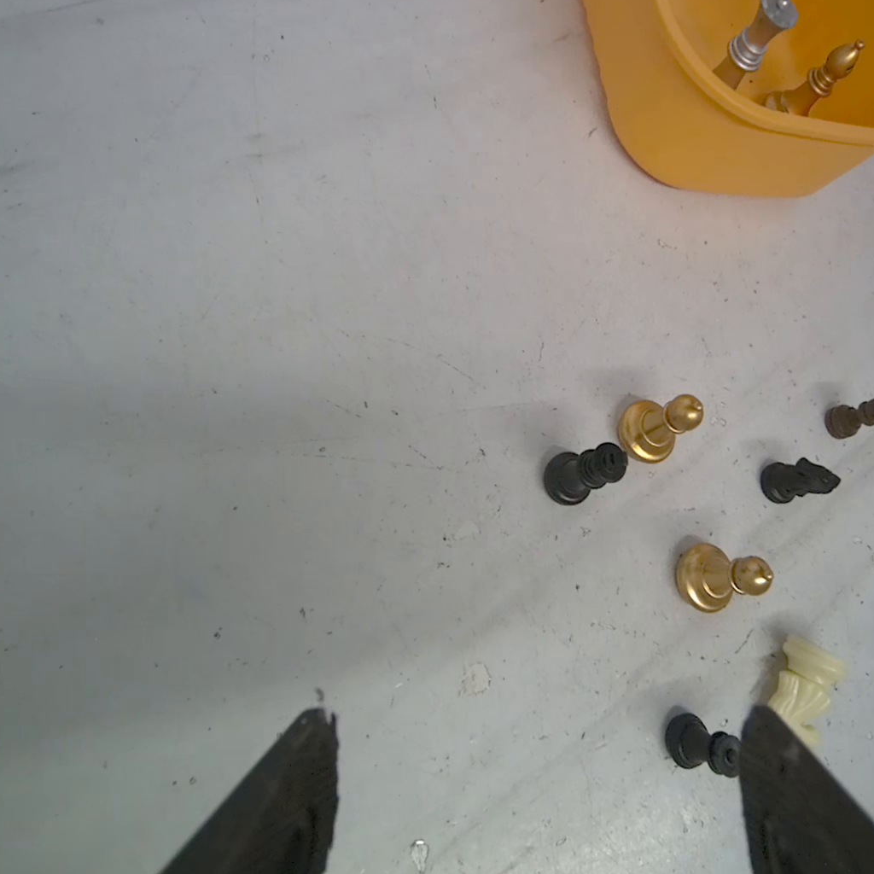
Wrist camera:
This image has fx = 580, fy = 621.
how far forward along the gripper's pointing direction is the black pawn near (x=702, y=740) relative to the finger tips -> around 7 centimeters
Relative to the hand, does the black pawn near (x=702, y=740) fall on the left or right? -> right
